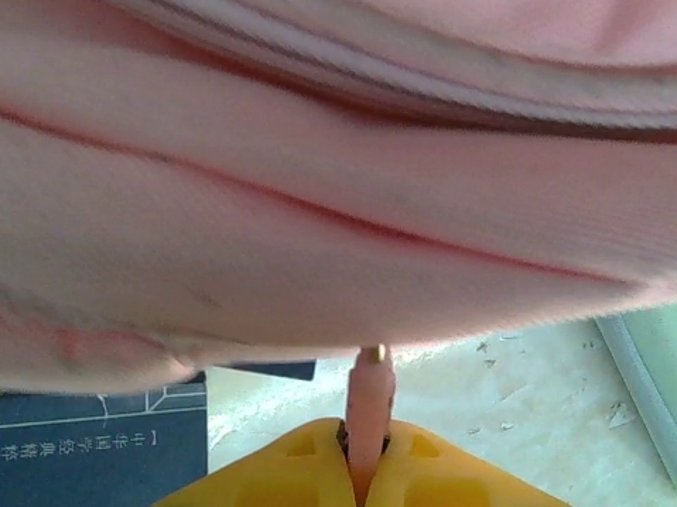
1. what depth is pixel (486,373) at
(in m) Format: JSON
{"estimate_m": 0.230}
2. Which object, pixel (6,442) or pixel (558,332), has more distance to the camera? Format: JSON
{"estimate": "pixel (558,332)"}
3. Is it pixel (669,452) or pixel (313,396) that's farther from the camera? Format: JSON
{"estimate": "pixel (669,452)"}
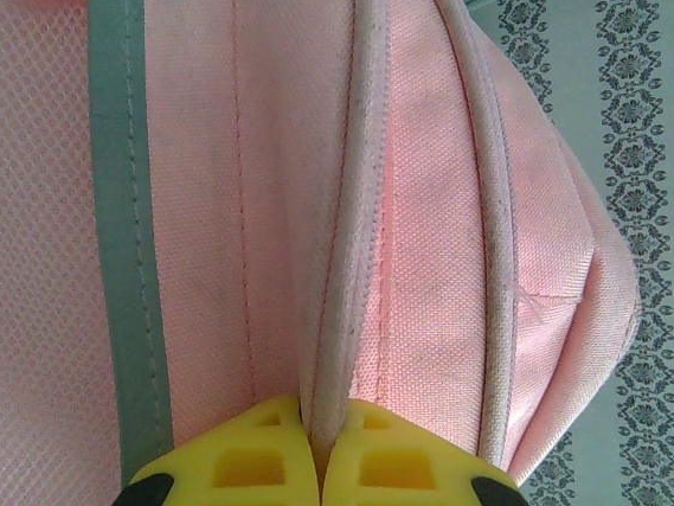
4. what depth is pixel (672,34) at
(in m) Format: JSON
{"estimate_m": 0.610}
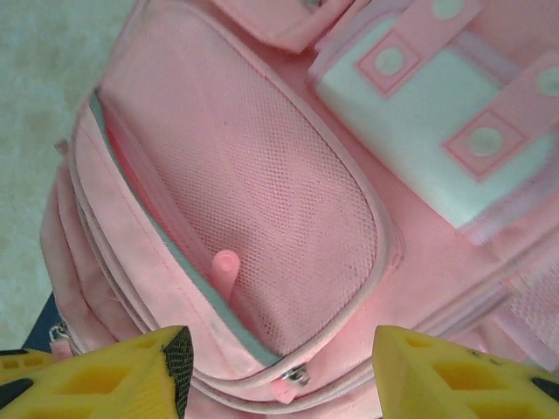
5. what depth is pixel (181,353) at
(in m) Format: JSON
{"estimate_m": 0.086}
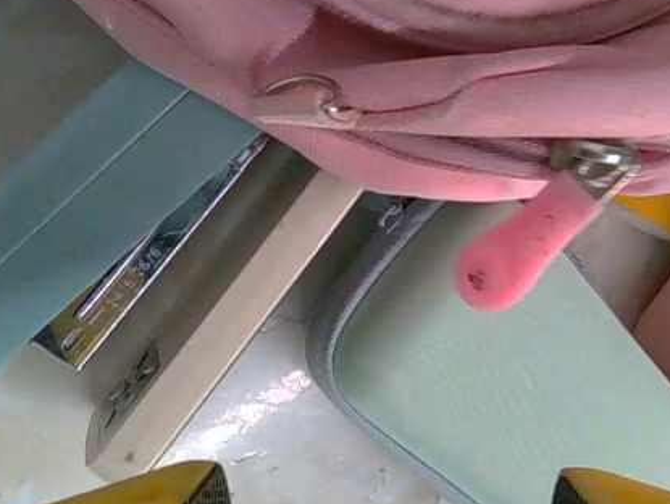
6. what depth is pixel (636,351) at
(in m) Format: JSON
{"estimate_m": 0.186}
